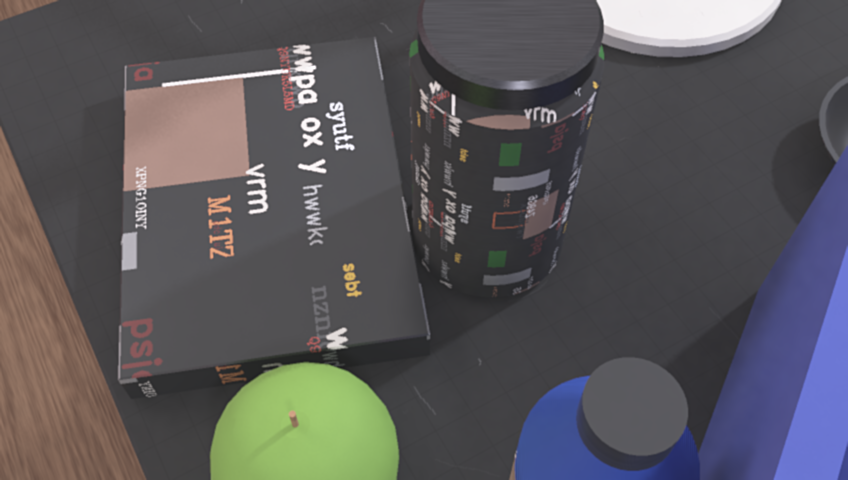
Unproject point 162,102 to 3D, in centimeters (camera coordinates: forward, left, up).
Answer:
(48.7, 13.9, 7.3)

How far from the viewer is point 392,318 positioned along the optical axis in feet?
1.37

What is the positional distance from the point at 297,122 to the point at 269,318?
0.12m

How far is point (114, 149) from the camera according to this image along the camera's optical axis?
19.61 inches

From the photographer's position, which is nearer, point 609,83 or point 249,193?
point 249,193

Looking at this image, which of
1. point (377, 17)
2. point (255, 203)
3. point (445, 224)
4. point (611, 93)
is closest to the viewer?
point (445, 224)

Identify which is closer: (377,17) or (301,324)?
(301,324)

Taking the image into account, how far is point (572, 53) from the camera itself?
32.9 centimetres

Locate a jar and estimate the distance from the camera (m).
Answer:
[499,135], 0.339 m

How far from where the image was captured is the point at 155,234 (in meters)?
0.44

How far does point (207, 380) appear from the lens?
1.361 ft

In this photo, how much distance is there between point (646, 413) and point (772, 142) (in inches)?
11.42

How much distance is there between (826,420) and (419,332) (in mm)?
207

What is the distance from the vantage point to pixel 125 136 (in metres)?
0.47

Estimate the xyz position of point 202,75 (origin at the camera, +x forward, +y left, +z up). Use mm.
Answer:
(498, 120, 89)

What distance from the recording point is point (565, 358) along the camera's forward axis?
43.0 centimetres

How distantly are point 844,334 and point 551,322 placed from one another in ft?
0.66

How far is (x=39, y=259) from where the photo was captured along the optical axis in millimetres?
1512
